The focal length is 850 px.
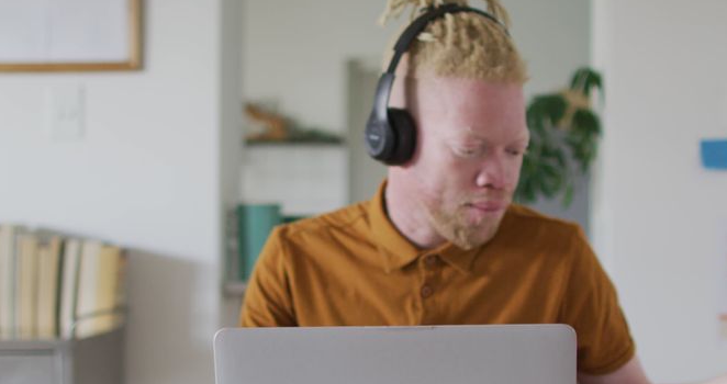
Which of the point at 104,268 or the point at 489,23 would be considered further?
the point at 104,268

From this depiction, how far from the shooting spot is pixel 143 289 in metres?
2.45

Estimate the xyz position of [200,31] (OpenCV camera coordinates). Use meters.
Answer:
(-0.45, -0.45, 2.46)

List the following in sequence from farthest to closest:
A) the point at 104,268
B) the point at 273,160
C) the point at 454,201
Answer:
the point at 273,160, the point at 104,268, the point at 454,201

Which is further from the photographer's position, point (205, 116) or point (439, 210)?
point (205, 116)

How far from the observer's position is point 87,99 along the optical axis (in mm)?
2468

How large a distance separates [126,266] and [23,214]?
1.09 feet

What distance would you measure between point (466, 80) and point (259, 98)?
4176 mm

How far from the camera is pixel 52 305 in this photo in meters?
2.30

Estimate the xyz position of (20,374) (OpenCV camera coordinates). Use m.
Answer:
(-0.82, 0.44, 2.10)

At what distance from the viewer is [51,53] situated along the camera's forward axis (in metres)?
2.47

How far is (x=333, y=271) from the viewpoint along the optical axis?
4.50 feet

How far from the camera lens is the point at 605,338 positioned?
1353 mm

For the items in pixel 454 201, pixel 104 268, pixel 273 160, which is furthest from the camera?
pixel 273 160

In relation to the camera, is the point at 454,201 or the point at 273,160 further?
the point at 273,160

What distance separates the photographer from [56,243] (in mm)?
2323

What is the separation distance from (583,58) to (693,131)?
2.75 m

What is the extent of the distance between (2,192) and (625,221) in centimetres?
176

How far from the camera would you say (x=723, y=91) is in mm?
2350

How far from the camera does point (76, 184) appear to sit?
2465mm

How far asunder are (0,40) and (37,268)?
0.67 m

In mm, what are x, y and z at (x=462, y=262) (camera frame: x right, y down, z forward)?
(159, 113, 1351)

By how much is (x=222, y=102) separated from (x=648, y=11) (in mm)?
1242
